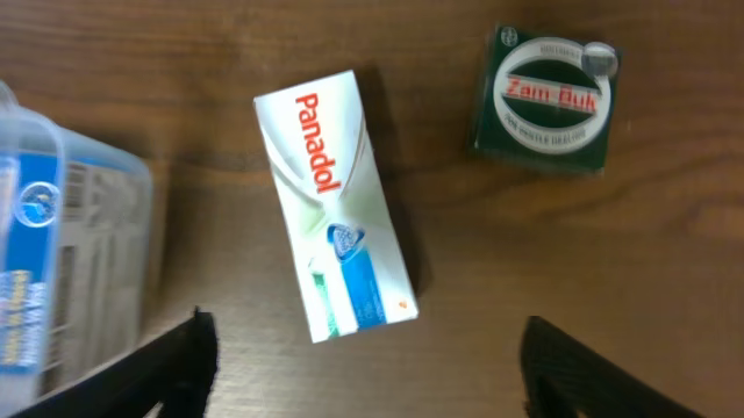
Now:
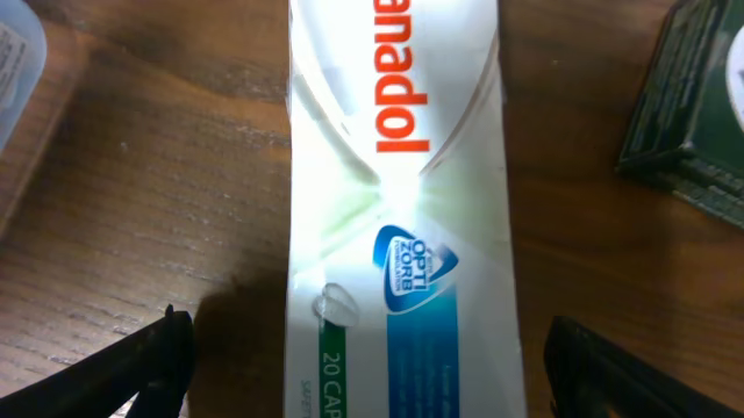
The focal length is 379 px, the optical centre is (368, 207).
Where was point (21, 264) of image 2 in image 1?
[172, 282]
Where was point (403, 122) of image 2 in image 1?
[326, 176]
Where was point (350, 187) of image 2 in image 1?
[310, 212]
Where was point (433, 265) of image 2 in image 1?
[354, 238]
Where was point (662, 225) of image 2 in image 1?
[496, 180]
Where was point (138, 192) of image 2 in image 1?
[214, 234]
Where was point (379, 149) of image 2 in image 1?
[318, 191]
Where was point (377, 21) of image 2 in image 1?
[303, 128]
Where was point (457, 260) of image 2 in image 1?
[364, 233]
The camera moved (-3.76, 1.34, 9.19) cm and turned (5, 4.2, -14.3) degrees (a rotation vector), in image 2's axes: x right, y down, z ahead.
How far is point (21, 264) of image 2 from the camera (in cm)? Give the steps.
Match in image 1: (172, 282)
Lens distortion: small
Without the rotation = (172, 282) rotated by (-5, -4.2, 14.3) degrees = (114, 263)
Parallax in x = 114 − 21 = 93 px
Pixels from centre = 114 − 368 = -254 px
Depth = (focal length × move right − pixels from centre × move ahead) / parallax = (379 × (-3.76) − (-254) × 9.19) / 93 = (-1425.04 − (-2334.26)) / 93 = 909.22 / 93 = 9.8 cm
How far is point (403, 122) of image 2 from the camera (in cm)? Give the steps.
Match in image 1: (326, 176)
Lens distortion: small
Without the rotation = (326, 176) rotated by (-5, -4.2, 14.3) degrees = (303, 196)
Parallax in x = 303 − 403 = -100 px
Pixels from centre = 303 − 368 = -65 px
Depth = (focal length × move right − pixels from centre × move ahead) / parallax = (379 × (-3.76) − (-65) × 9.19) / (-100) = (-1425.04 − (-597.35)) / (-100) = -827.69 / (-100) = 8.3 cm
